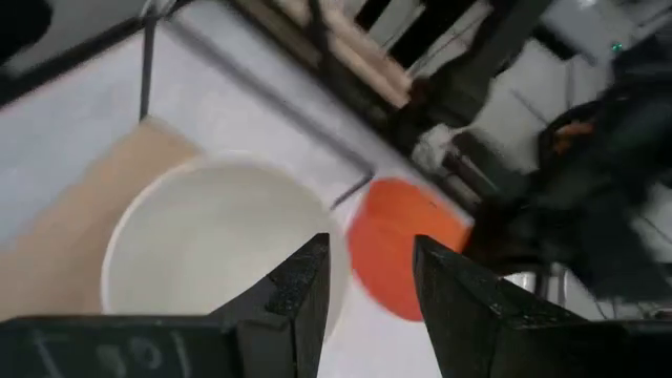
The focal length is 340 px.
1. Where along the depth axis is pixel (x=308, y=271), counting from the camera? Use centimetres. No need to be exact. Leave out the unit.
8
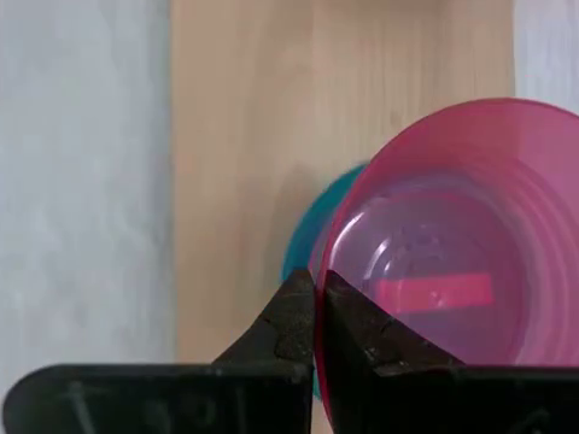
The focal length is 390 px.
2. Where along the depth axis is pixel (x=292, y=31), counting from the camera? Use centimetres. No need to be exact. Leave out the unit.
22
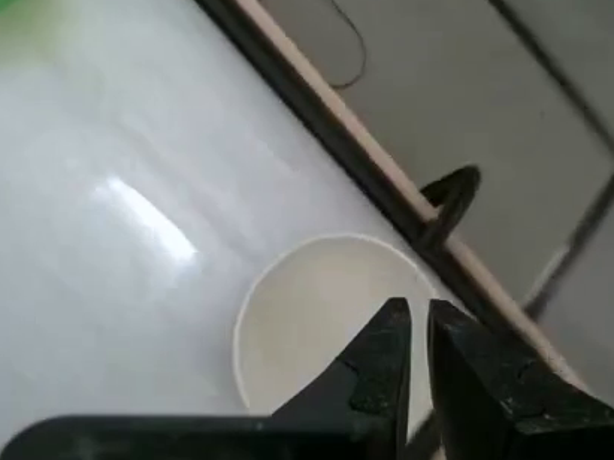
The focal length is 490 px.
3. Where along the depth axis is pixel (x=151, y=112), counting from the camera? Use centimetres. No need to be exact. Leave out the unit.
40
